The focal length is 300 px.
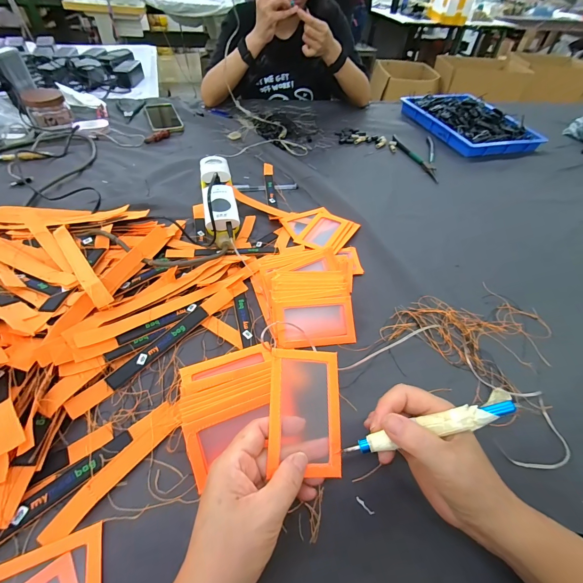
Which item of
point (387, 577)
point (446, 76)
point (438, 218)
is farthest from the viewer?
point (446, 76)

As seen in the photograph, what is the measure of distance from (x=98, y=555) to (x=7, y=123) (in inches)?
34.10

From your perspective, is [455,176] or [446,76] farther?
[446,76]

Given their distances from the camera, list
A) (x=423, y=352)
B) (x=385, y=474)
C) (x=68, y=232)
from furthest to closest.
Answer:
(x=68, y=232) → (x=423, y=352) → (x=385, y=474)

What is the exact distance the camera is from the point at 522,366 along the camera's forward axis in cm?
39.0

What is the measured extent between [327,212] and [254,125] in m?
0.403

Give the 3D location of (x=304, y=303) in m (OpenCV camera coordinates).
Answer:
(0.018, 0.016, 0.404)

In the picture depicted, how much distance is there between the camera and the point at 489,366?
0.387 m

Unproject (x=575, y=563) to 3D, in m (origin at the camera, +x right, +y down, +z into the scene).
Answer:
(0.199, 0.190, 0.208)

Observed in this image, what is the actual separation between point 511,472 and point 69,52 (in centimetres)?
163.2

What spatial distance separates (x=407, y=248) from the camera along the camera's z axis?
532mm

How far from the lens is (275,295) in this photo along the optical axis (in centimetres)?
40.0

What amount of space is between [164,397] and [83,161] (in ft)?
1.965

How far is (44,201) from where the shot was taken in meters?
0.549

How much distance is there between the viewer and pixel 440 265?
0.525 meters

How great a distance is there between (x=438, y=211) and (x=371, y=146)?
28.8 centimetres

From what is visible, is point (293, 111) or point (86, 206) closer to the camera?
point (86, 206)

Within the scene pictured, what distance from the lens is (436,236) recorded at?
0.574 meters

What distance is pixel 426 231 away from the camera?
0.576m

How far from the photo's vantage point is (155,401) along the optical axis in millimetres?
333

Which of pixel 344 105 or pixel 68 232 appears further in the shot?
pixel 344 105

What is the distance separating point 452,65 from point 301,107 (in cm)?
188.7

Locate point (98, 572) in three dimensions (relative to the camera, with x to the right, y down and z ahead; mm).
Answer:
(-154, 225, 238)
